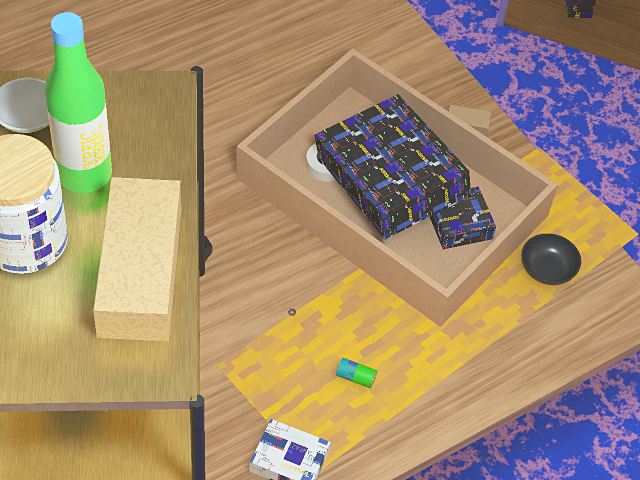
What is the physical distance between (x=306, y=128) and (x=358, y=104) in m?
0.10

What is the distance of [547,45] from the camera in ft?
11.57

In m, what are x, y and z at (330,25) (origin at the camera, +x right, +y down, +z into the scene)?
(0.017, -0.343, 2.303)

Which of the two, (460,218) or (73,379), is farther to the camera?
(460,218)

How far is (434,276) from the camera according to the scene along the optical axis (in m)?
2.03

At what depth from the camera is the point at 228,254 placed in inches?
80.09

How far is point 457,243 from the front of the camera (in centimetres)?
205.4

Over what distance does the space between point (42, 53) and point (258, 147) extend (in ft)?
1.31

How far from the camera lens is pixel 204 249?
77.37 inches

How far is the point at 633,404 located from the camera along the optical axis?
116.31 inches

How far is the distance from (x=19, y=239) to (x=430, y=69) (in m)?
0.98

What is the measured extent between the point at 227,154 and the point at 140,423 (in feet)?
2.01

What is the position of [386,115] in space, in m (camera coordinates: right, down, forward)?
(0.096, -0.180, 2.085)

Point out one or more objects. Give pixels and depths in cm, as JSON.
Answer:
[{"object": "bottle", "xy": [77, 110], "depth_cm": 145.0}]

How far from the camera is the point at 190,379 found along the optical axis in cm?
143.6

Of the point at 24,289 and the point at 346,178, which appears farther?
the point at 346,178

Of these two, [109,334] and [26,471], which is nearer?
[109,334]

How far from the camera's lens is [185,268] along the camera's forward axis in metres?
1.51
